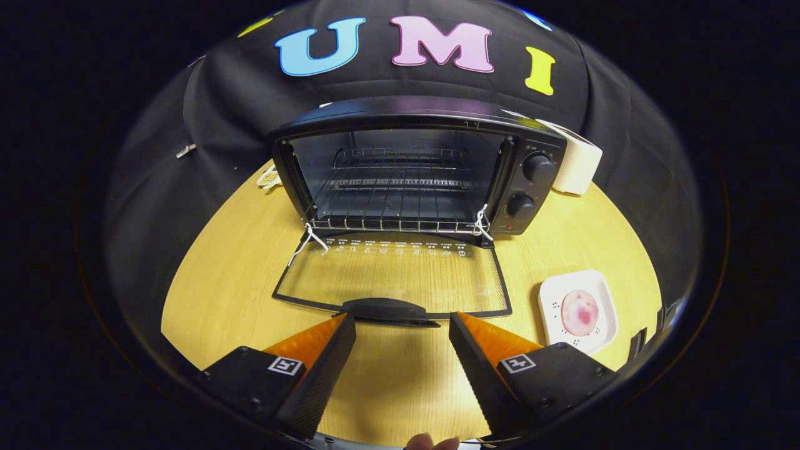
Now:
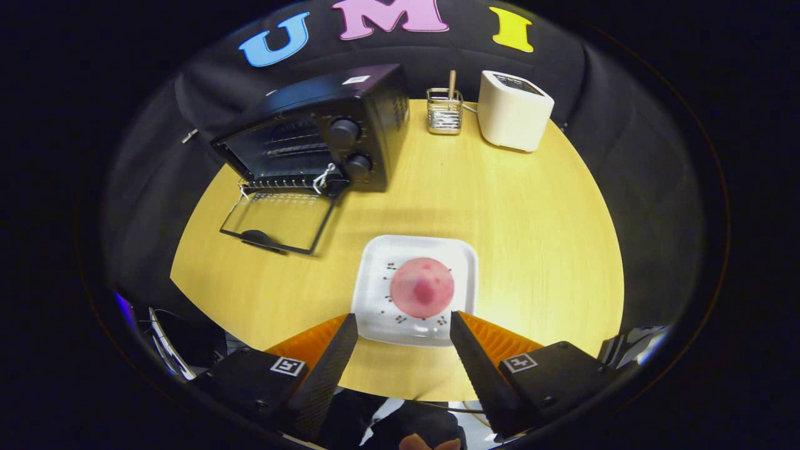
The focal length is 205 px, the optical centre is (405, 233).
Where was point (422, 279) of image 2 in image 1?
[579, 306]
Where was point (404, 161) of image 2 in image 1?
hidden
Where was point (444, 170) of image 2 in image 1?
[543, 215]
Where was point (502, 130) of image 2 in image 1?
[567, 177]
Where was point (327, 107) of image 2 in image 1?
[537, 140]
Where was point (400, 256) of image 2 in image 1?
[559, 295]
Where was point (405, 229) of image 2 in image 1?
[548, 271]
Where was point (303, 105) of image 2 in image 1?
[511, 126]
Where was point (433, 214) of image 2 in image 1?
[558, 254]
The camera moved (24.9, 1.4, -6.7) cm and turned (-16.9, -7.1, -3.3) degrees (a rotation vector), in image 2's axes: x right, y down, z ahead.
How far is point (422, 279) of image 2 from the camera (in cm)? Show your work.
Match in image 1: (579, 306)
Lens distortion: too large to triangulate
Estimated depth ≈ 25.4 cm
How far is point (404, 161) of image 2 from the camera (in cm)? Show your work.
Match in image 1: hidden, so can't triangulate
Estimated depth ≈ 37.5 cm
